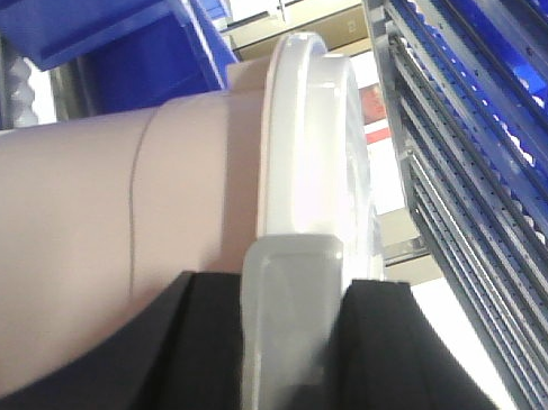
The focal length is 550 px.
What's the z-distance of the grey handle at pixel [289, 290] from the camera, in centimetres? 10.2
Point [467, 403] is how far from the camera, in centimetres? 7.7
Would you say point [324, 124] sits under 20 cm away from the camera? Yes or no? yes
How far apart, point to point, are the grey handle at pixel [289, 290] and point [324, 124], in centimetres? 4.6
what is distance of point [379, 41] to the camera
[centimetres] 121.3
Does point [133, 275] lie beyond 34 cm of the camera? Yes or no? no
